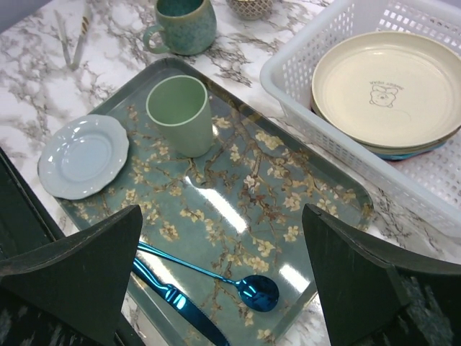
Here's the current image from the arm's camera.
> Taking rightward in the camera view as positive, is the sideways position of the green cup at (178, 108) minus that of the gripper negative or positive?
negative
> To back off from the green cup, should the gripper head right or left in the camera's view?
right
